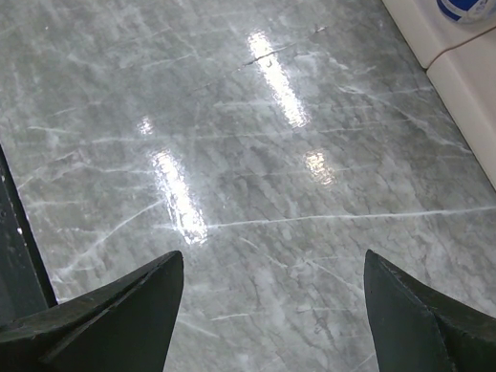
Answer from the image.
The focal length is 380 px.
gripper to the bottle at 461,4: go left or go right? From what I can see, right.
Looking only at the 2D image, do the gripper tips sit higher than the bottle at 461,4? No.
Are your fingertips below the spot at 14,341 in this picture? No.
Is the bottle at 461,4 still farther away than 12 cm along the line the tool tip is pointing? Yes.
